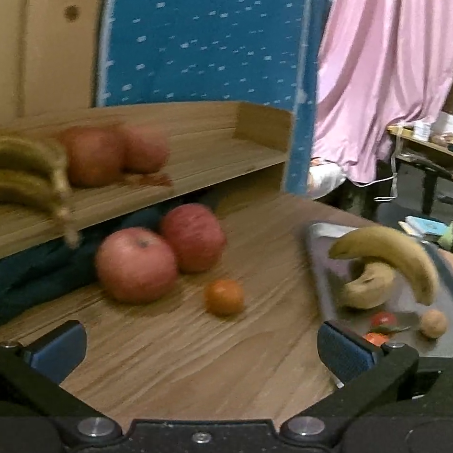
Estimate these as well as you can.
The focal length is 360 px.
1. Quick check: width of the orange @ (222, 295)? Answer in meters. Just the number.
0.032
2. Estimate, in the real 3D scene, the distance from the cherry tomato @ (382, 318) to the orange @ (222, 295). Answer in meters. Just the number.
0.141
3. Range to the orange @ (222, 295)? Answer in meters. Just the number.
0.288
